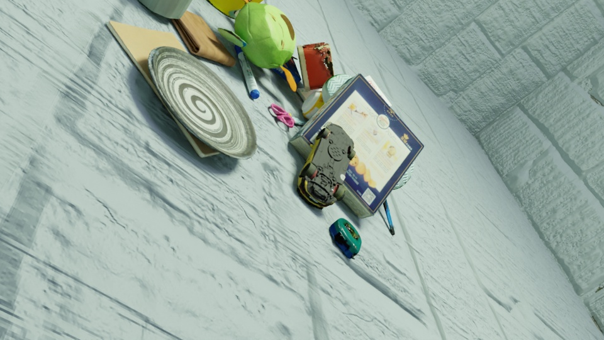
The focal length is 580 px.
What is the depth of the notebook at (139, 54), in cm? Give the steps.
Opposite edges: (120, 22), (214, 155)
True span parallel to the image plane ≈ 21.5 cm
Apparent span = √((214 - 120)² + (155 - 22)²) = 163 px
Depth = focal length · true span / apparent span = 580 · 21.5 / 163 = 76.5 cm
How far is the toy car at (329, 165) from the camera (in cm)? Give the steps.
Opposite edges: (344, 130), (310, 205)
True span parallel to the image plane ≈ 12.6 cm
Apparent span = √((344 - 310)² + (205 - 130)²) = 82 px
Depth = focal length · true span / apparent span = 580 · 12.6 / 82 = 89.1 cm
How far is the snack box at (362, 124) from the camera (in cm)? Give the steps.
Opposite edges: (317, 110), (392, 190)
True span parallel to the image plane ≈ 18.8 cm
Apparent span = √((392 - 317)² + (190 - 110)²) = 110 px
Depth = focal length · true span / apparent span = 580 · 18.8 / 110 = 99.1 cm
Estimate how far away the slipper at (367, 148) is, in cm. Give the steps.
Opposite edges: (338, 107), (395, 171)
True span parallel to the image plane ≈ 15.9 cm
Apparent span = √((395 - 338)² + (171 - 107)²) = 86 px
Depth = focal length · true span / apparent span = 580 · 15.9 / 86 = 107.2 cm
